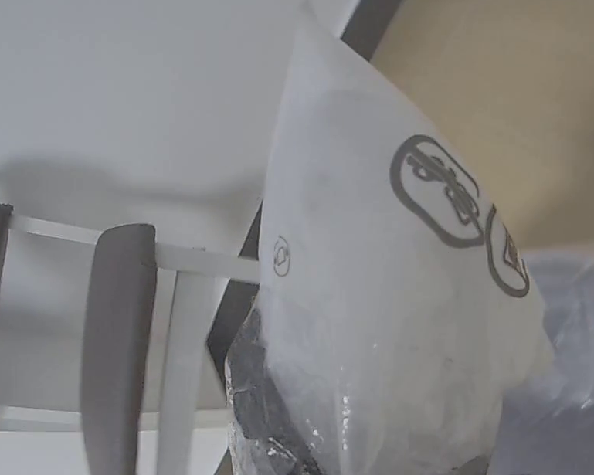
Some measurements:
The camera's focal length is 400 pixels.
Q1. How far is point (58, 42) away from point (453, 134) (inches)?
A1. 27 in

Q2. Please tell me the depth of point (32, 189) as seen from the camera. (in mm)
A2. 704 mm

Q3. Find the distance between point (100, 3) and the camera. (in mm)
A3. 606 mm

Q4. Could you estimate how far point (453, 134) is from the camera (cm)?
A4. 63 cm

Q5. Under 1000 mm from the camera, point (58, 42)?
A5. yes

